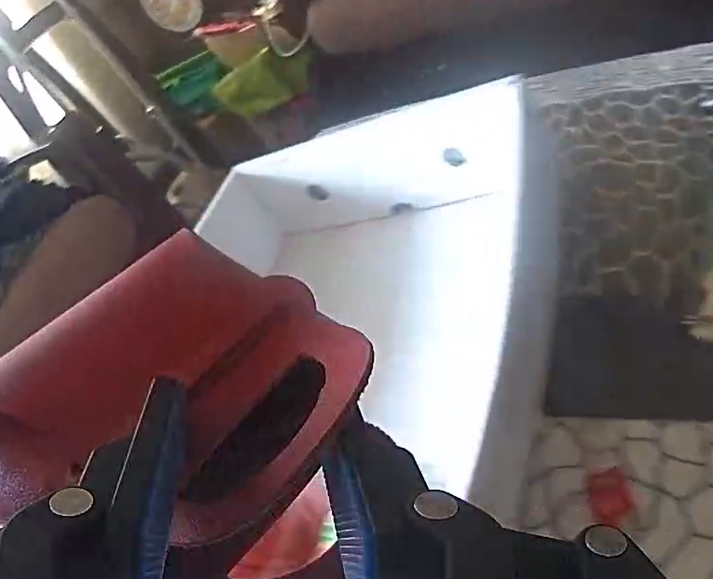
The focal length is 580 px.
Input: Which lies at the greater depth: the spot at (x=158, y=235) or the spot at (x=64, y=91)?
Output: The spot at (x=64, y=91) lies farther out.
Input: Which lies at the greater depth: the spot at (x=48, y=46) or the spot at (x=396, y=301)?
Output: The spot at (x=48, y=46) lies farther out.
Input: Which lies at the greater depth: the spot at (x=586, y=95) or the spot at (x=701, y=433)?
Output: The spot at (x=586, y=95) lies farther out.
